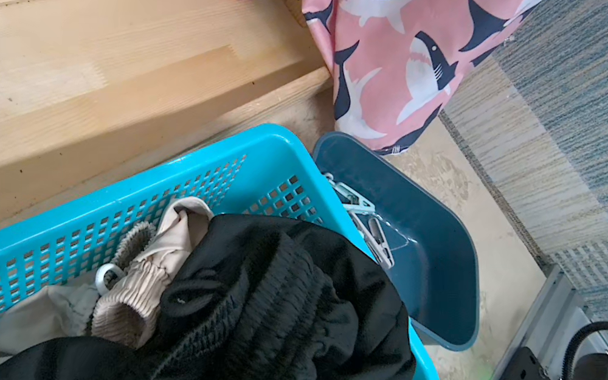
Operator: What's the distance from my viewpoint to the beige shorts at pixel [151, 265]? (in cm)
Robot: About 25.1 centimeters.
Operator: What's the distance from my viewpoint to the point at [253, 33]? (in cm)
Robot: About 50.7 centimeters.
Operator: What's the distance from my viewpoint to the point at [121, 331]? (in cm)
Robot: About 24.6 centimeters.
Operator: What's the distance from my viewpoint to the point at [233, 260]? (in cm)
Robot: About 27.9 centimeters.
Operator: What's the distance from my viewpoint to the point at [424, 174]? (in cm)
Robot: About 63.0 centimeters.
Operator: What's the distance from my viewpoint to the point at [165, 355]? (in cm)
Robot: About 20.7 centimeters.
